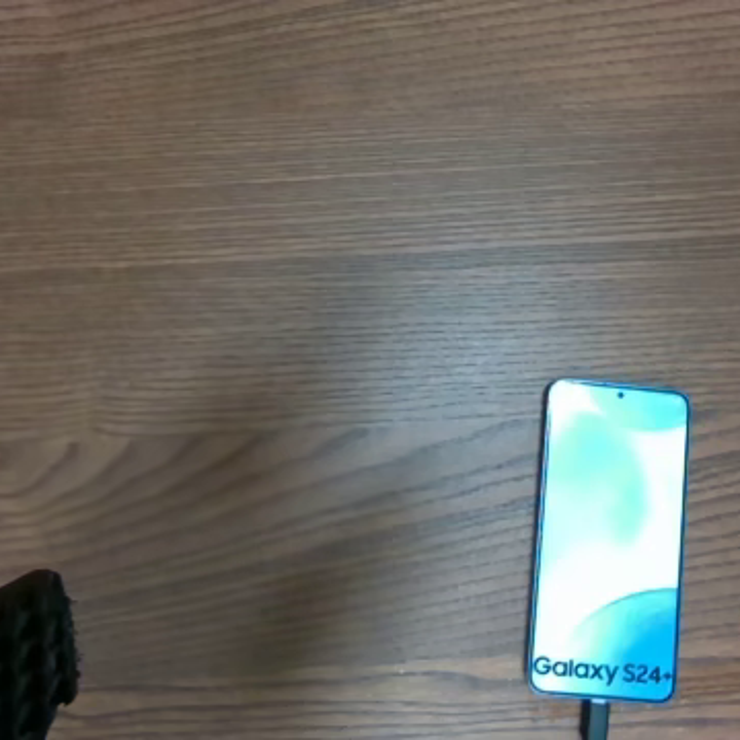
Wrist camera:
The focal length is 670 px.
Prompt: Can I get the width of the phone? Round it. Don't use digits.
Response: three inches

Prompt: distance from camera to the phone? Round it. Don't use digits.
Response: thirteen inches

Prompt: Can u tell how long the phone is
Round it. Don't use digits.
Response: six inches

